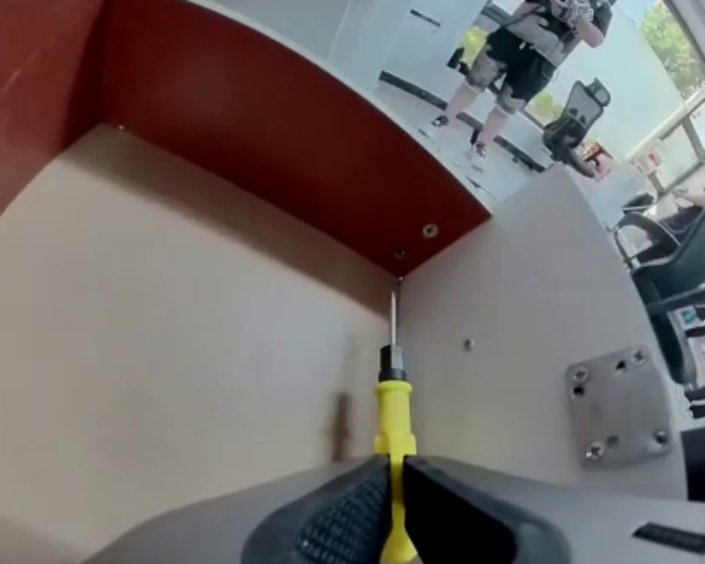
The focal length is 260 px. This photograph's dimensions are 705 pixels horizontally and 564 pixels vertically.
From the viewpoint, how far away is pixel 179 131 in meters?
0.153

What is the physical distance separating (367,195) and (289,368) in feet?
0.399

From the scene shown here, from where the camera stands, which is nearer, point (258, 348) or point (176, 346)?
point (176, 346)

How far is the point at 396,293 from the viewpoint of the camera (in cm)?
22.2

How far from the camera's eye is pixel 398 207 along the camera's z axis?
0.588 ft

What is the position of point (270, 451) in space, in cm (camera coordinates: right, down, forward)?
(-4.4, 8.3, 11.3)

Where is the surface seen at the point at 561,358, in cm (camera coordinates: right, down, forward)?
(8.6, 2.9, 8.4)

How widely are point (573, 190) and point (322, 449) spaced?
0.673 feet

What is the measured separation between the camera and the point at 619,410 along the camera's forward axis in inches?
2.05

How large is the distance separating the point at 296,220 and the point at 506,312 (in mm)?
157

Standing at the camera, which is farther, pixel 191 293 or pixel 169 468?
pixel 191 293

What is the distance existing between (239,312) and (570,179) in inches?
8.07

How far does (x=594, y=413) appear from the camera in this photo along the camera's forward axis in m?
0.060

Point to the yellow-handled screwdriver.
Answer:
(392,406)

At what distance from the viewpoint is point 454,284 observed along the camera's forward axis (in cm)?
16.7

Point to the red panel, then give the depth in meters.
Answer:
(267, 117), 0.144 meters

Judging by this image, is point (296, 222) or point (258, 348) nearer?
point (258, 348)

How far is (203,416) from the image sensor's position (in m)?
0.106

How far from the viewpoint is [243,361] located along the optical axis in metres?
0.130

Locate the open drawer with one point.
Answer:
(128, 322)
